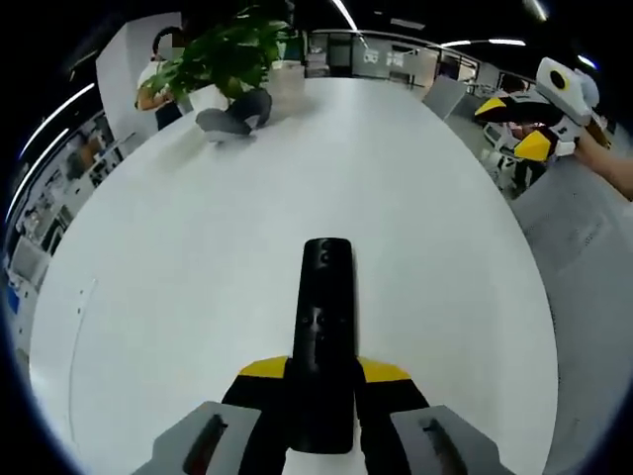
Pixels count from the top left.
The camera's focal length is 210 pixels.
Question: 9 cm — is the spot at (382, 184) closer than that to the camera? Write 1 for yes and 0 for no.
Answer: 0

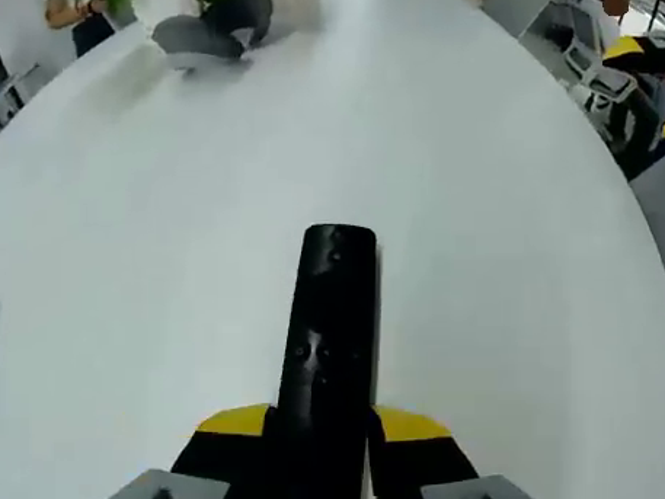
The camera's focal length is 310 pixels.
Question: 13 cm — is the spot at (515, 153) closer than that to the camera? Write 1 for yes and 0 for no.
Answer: 0

